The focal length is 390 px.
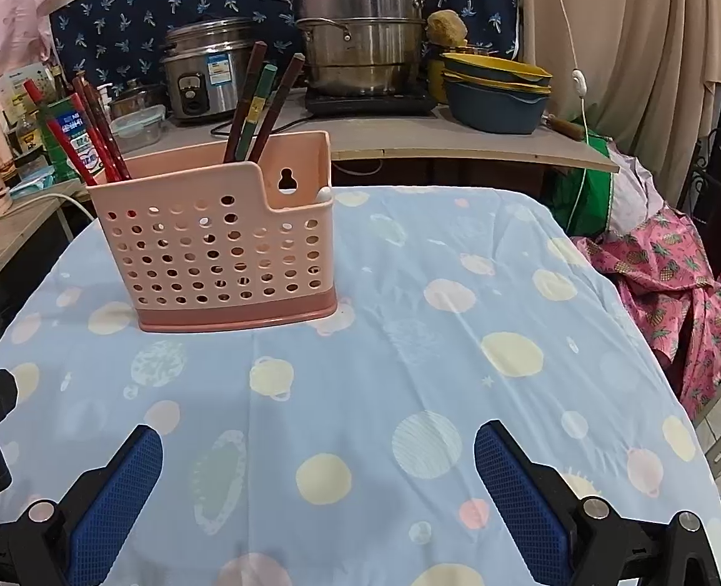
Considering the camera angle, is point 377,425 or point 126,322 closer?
point 377,425

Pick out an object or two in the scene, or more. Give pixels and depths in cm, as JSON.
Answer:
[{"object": "rice cooker", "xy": [208, 70], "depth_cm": 72.1}, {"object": "red chopsticks", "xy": [107, 138], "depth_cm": 25.3}, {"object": "steel steamer pot", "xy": [362, 26], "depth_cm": 63.2}]

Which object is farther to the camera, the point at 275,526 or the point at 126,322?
the point at 126,322

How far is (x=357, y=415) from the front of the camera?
254mm

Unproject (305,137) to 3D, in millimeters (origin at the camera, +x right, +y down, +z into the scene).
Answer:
(-41, -125, 291)

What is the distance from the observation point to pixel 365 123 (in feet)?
2.406

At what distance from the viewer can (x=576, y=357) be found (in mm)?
293

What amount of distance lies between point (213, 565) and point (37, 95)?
328 mm

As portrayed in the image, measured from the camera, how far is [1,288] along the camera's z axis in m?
0.449

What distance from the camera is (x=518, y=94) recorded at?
625 millimetres

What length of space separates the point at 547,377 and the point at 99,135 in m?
0.412

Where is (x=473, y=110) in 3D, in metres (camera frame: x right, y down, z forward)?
(0.230, -0.364, 0.690)

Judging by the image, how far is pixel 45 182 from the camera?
1.866ft

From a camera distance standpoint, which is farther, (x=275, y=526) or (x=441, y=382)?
(x=441, y=382)

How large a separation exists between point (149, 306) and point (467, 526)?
0.298 meters

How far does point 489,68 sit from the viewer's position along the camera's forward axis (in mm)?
600

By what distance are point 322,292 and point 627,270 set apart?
73.0 cm

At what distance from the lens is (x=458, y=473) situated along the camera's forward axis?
21.9 centimetres
